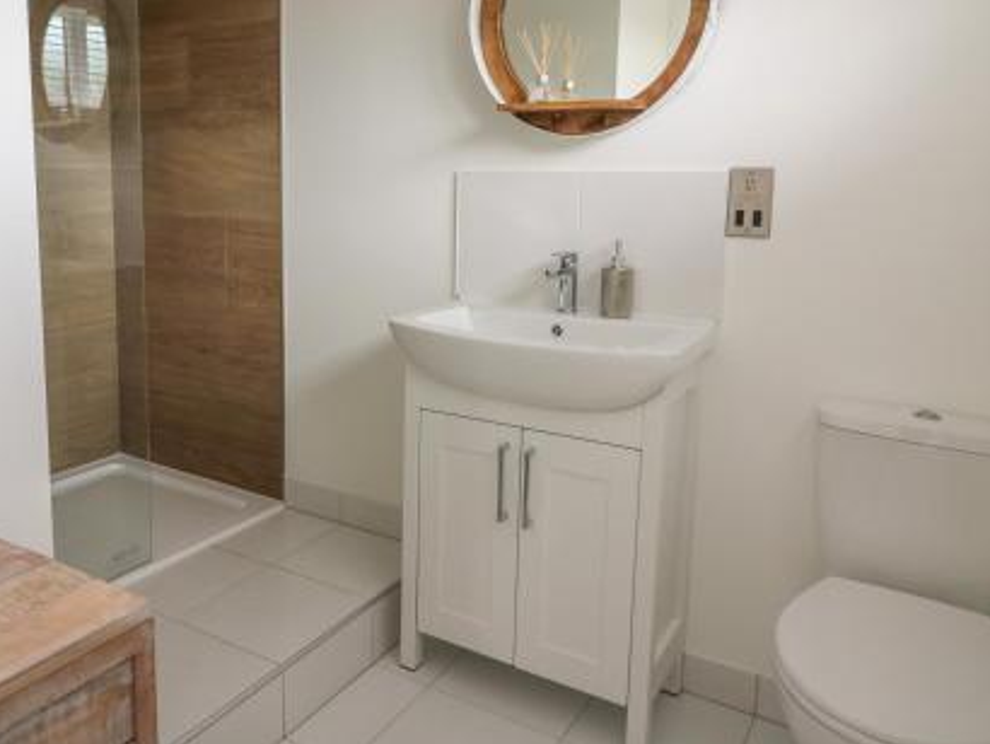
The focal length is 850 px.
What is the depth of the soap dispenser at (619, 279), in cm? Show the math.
Edges: (618, 239), (616, 319)
Physical size ≈ 19.2 cm
Size in pixels = √((618 − 616)² + (319 − 239)²) = 80 px
Distance from the camera = focal length × physical size / size in pixels = 850 × 19.2 / 80 = 204.0 cm
